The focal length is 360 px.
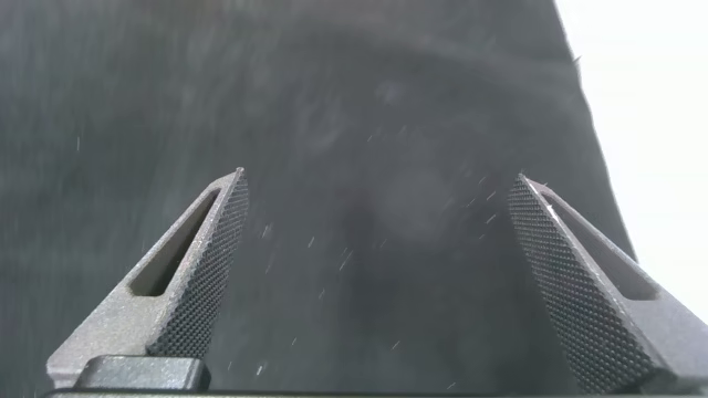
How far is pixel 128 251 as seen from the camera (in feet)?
0.69

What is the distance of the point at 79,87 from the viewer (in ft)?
0.82

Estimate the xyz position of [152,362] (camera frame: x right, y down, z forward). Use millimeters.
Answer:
(-36, 29, 65)

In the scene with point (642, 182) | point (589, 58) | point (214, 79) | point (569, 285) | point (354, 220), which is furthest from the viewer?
point (589, 58)

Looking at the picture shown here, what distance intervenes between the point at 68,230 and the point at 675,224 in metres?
0.43

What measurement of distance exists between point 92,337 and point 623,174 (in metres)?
0.36

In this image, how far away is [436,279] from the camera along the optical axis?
23.1 centimetres

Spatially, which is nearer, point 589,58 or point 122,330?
point 122,330

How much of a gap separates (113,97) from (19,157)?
0.220 feet

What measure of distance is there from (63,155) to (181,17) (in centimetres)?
14.4

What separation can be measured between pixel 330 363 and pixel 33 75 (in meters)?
0.28

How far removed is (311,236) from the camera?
0.23 m

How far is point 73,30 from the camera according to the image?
0.879 feet

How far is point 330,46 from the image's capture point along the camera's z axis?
0.30m

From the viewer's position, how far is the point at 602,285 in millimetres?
82

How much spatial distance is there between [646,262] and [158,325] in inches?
12.54

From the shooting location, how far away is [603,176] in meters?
0.29

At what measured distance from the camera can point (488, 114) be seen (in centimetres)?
29.7

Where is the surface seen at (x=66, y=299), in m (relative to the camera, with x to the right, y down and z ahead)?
(-0.156, 0.053, 0.194)

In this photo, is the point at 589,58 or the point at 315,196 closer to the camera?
the point at 315,196

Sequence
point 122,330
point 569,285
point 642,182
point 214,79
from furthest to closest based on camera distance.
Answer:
point 642,182 > point 214,79 > point 569,285 > point 122,330

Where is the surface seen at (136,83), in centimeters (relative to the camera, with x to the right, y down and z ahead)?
(-15.6, -8.7, 25.8)
